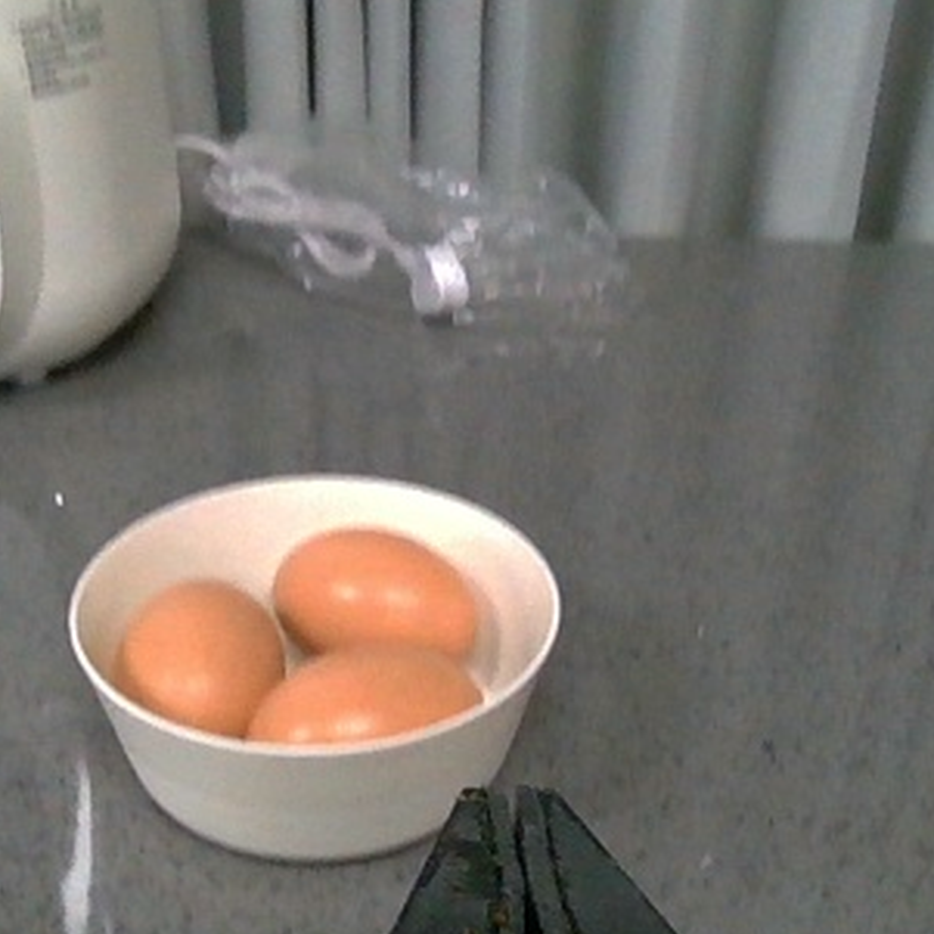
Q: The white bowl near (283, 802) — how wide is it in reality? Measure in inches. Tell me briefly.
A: About 4.3 inches.
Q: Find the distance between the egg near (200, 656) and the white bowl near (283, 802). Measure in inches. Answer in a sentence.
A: They're about 1.8 inches apart.
